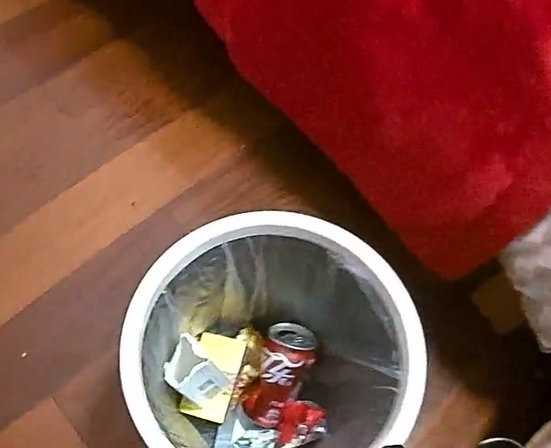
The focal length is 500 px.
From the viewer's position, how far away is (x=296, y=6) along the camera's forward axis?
57.1 cm

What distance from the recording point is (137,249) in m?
0.680

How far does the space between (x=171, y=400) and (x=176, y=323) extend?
0.101m

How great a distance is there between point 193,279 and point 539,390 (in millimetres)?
603

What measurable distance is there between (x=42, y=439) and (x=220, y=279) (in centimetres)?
32.4

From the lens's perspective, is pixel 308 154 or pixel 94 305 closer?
pixel 94 305

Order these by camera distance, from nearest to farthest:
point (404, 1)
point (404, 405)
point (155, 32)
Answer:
point (404, 405)
point (404, 1)
point (155, 32)

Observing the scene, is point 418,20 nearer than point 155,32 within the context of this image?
Yes

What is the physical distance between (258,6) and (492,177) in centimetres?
35.2

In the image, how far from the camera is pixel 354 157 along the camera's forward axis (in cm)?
65.5

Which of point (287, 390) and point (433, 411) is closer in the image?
point (287, 390)

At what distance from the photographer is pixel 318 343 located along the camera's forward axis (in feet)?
1.726

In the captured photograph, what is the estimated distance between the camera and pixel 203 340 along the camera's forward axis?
1.882ft

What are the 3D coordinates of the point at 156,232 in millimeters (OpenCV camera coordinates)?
(-169, 10, 698)

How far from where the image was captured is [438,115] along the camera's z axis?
0.521 m

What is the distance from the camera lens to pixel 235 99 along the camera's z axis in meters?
0.846

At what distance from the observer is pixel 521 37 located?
0.414 metres

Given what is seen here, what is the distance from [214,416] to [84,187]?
0.401 m

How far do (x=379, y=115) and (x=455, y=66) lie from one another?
0.416ft

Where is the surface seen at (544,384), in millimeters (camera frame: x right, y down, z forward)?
(454, 233, 700)

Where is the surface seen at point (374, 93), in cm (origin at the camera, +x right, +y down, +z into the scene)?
(12.0, -15.5, 56.9)

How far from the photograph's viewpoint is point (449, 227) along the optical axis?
0.578 meters

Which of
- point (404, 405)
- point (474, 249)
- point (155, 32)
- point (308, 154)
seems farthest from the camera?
point (155, 32)
